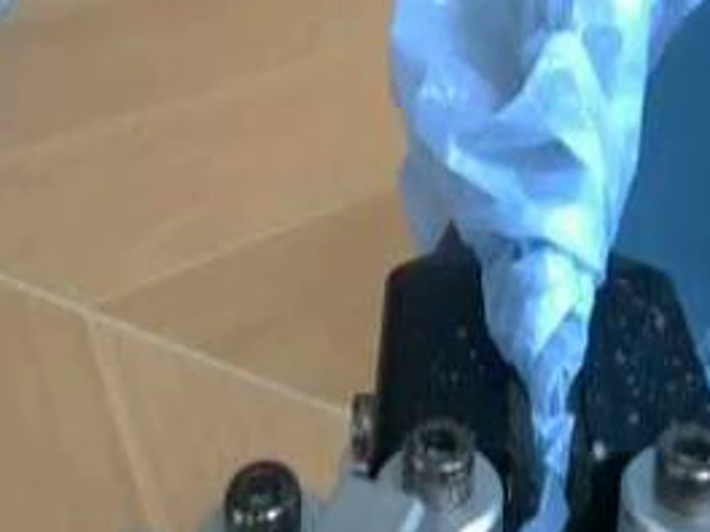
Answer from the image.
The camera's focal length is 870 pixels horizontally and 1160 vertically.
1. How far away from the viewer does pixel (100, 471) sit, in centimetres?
55.5
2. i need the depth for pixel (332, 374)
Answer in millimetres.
606
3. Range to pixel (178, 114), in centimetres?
73.4
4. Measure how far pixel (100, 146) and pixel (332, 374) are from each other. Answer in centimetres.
24.5
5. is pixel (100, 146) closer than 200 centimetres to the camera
yep
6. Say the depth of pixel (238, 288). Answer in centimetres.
64.1
